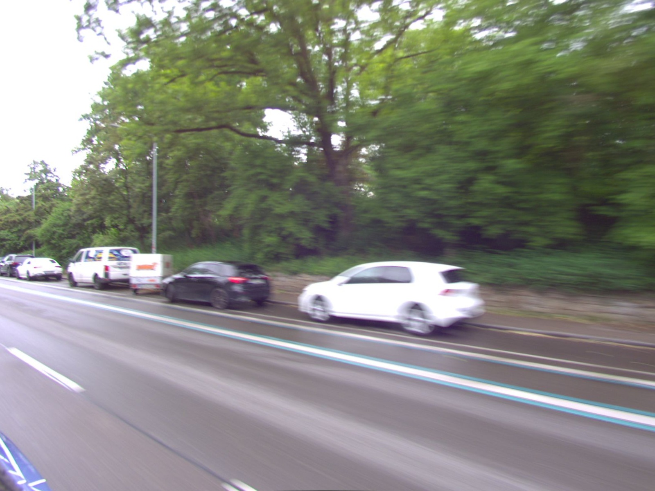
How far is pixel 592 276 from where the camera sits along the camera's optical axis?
9.52 meters

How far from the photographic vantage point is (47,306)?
12.9 meters

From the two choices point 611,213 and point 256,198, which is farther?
point 256,198

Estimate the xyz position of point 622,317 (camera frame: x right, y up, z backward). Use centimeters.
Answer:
(662, -158, -918)

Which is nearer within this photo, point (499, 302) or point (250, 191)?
point (499, 302)

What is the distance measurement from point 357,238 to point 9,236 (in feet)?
146

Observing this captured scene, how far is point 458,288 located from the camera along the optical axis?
26.7 feet

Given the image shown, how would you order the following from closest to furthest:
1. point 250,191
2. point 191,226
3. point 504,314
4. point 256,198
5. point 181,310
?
point 504,314 < point 181,310 < point 256,198 < point 250,191 < point 191,226

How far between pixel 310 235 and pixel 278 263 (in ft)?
6.68

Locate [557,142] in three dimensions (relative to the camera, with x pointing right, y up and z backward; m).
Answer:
(5.69, 2.49, -10.11)

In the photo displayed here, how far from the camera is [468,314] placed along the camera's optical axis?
8.29 meters

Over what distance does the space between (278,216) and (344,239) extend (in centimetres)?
306

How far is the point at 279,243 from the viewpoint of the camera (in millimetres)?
16942

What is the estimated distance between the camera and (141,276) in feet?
53.6

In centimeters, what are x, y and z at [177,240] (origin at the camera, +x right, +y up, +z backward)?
(-908, 30, -2470)

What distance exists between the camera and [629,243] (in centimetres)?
1104

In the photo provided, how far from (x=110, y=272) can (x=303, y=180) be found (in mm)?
9976

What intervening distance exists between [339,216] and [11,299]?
1309 cm

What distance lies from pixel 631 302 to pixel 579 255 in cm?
197

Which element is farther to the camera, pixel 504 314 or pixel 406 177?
pixel 406 177

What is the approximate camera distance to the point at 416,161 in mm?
12064

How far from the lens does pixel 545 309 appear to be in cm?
1021

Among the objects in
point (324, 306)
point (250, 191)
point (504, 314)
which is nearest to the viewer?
point (324, 306)
